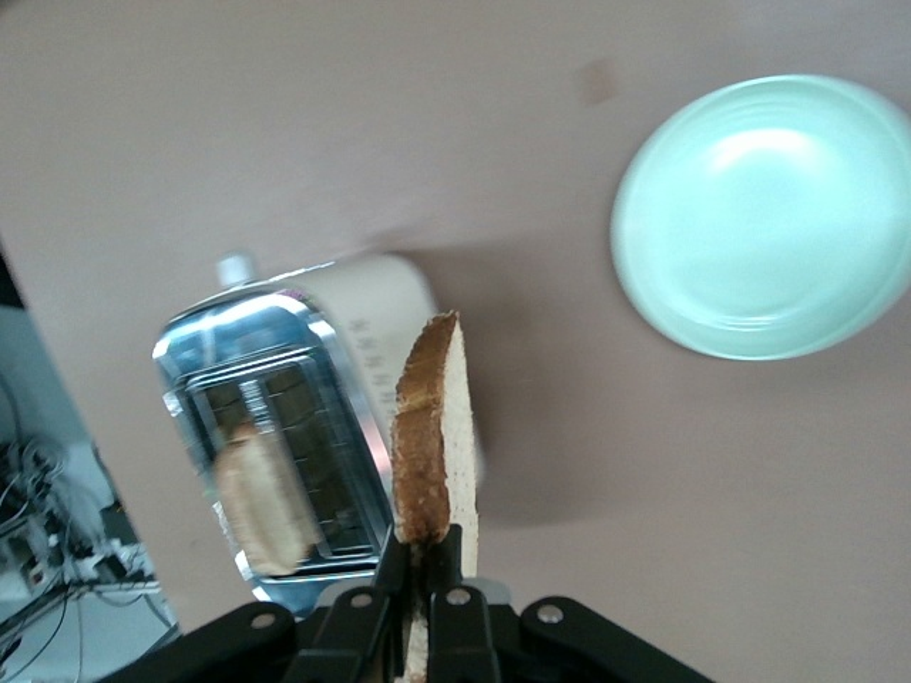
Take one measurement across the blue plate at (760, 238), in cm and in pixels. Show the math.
Actual span ≈ 20.0 cm
Edge pixels: (761, 78), (761, 359)
Span in the image = 359 - 78 = 281 px
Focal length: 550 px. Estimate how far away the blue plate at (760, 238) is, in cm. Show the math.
Depth = focal length · actual span / span in the image = 550 · 20.0 / 281 = 39.1 cm
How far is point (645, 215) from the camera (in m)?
0.424
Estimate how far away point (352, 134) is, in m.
0.484
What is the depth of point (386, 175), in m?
0.486
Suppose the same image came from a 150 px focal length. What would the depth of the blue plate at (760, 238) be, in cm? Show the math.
Depth = focal length · actual span / span in the image = 150 · 20.0 / 281 = 10.7 cm
